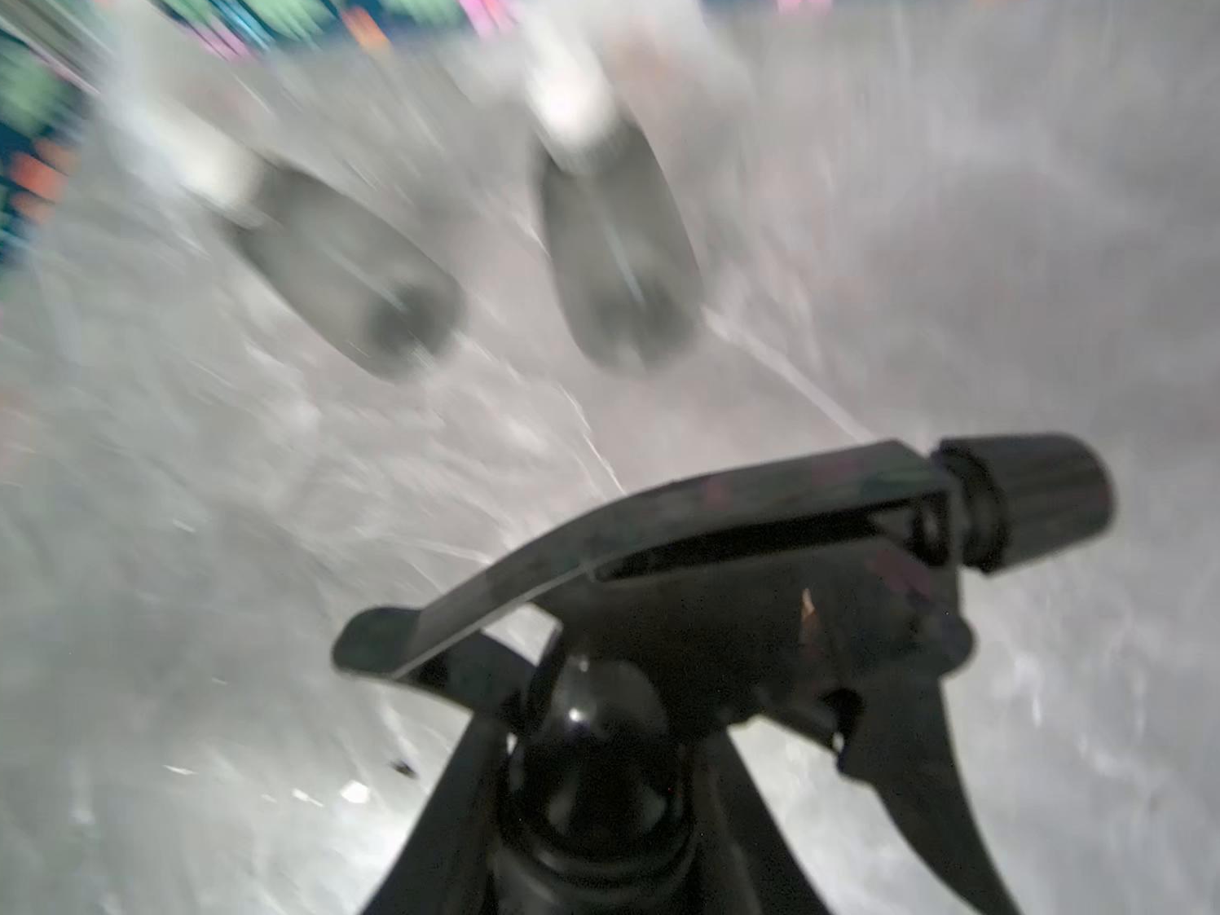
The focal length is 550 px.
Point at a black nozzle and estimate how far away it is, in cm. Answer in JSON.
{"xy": [1037, 481], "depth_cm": 9.0}
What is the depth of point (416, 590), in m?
0.336
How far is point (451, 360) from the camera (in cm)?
37.5
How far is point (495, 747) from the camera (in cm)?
8.6
